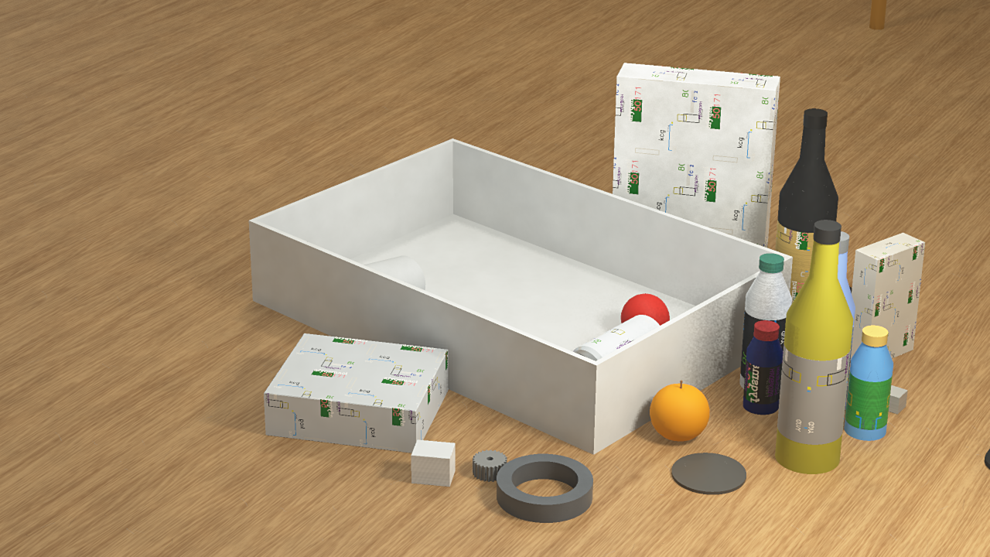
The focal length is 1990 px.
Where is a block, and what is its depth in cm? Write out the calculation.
Pixel: (433, 463)
Opposite edges: (412, 461), (455, 465)
Apparent size = √((455 - 412)² + (465 - 461)²) = 43 px
Physical size ≈ 5.0 cm
Depth = focal length · physical size / apparent size = 1990 · 5.0 / 43 = 231.4 cm
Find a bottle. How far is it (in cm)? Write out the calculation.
Pixel: (869, 386)
Opposite edges: (864, 439), (875, 325)
Apparent size = √((875 - 864)² + (439 - 325)²) = 115 px
Physical size ≈ 14.2 cm
Depth = focal length · physical size / apparent size = 1990 · 14.2 / 115 = 245.7 cm
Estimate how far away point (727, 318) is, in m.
2.493
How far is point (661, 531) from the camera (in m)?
2.208
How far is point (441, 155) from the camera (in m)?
2.910
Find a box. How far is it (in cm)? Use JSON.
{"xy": [888, 290], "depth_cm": 251.8}
